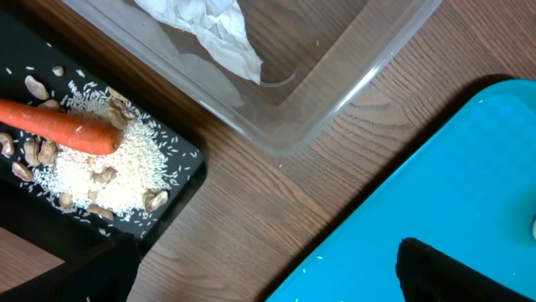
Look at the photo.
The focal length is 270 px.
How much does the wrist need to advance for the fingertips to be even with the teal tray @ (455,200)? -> 16.4 centimetres
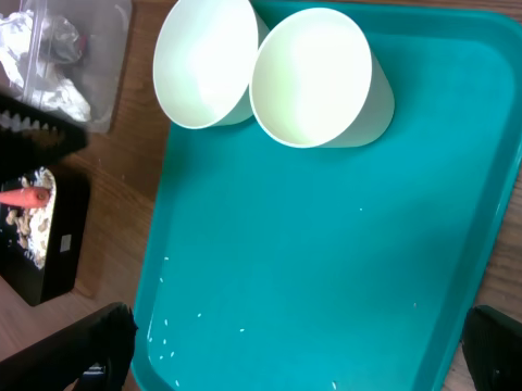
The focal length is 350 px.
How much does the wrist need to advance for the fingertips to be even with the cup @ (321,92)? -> 12.6 centimetres
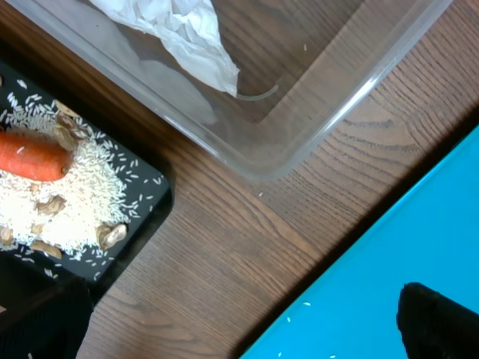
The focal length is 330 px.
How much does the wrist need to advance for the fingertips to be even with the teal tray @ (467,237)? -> 16.4 centimetres
